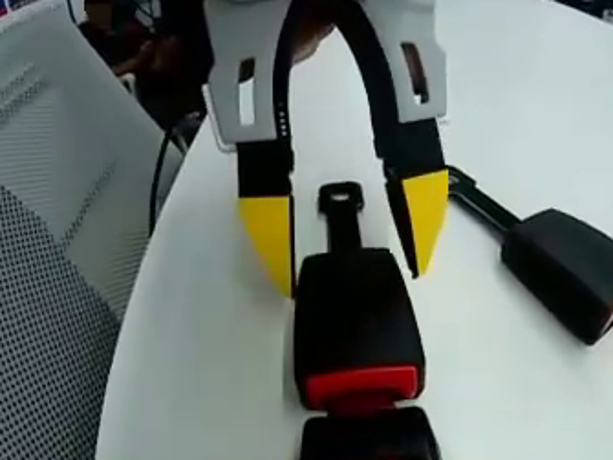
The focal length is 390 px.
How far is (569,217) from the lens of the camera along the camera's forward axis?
0.187 meters

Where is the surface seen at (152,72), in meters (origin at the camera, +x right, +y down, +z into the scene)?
(-0.703, -0.740, 1.578)

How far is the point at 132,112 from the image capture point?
317mm

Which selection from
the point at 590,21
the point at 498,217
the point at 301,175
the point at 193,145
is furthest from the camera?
the point at 590,21

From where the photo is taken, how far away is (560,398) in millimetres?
138

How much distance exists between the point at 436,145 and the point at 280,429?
0.462 ft

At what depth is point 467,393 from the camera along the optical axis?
151mm

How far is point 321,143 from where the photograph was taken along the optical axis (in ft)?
1.112

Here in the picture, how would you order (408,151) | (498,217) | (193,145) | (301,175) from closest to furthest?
(408,151) < (498,217) < (301,175) < (193,145)

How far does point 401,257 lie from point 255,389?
0.366 ft

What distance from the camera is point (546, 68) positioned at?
1.477ft

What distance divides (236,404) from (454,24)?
76.6 cm

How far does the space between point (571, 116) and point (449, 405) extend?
14.04 inches

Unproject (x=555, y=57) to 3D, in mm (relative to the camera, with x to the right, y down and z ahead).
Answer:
(377, -302, 490)

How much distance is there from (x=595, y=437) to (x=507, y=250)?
11.1cm

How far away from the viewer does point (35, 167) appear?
224mm

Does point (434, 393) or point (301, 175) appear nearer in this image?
point (434, 393)

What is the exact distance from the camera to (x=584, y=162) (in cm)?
27.6

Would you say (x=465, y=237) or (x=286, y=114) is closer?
(x=286, y=114)

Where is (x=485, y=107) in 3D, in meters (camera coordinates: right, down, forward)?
(0.177, -0.135, 0.359)

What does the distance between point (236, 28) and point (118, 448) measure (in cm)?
19.1

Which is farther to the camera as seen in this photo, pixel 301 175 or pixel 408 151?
pixel 301 175

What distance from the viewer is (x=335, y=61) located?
0.539 m
